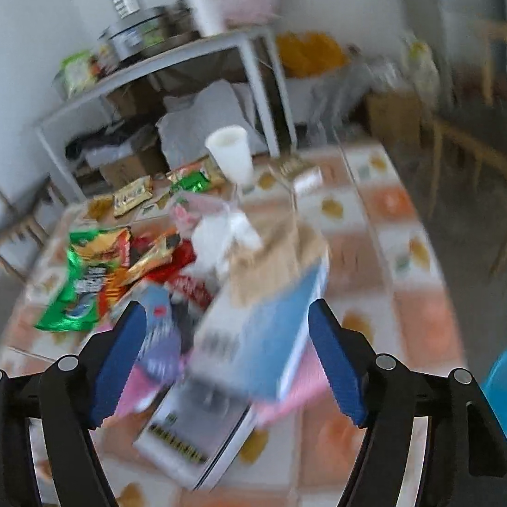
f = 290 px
Q1. Which direction would be a mistaken instruction for sliding from the white paper cup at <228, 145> over to the small packet at <138, 191> in this image, left or right?
1. left
2. right
A1. 2

Q2. Passing an item from the spot of the small packet at <138, 191> to the spot of the white paper cup, which image direction does it move: left or right?
1. right
2. left
A2. 1

